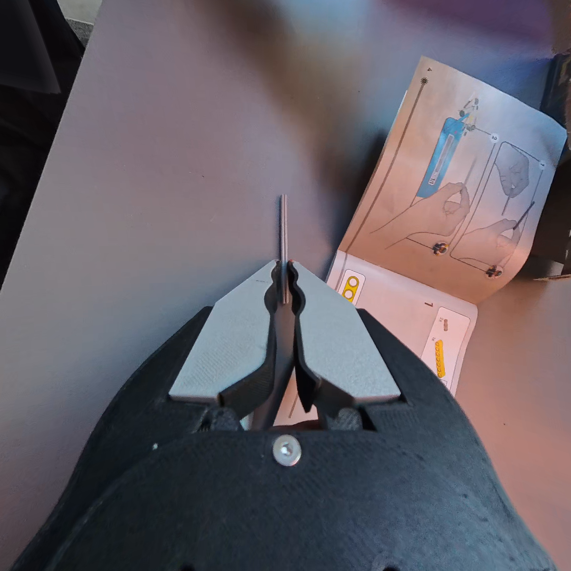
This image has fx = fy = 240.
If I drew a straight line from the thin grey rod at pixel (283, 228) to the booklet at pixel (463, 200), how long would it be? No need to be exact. That's roughly 107 mm.
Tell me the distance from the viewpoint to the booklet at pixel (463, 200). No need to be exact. Maybe 139 mm.
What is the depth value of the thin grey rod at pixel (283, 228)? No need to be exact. The camera is 154 mm from the thin grey rod at pixel (283, 228).
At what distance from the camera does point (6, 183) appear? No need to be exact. Its depth is about 154 mm.
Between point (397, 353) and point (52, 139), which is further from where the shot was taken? Point (52, 139) is the farther one.
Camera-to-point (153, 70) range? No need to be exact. Point (153, 70) sits about 163 mm away.
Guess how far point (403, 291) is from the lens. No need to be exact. 158 mm, roughly.
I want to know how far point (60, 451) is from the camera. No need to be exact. Around 129 mm.
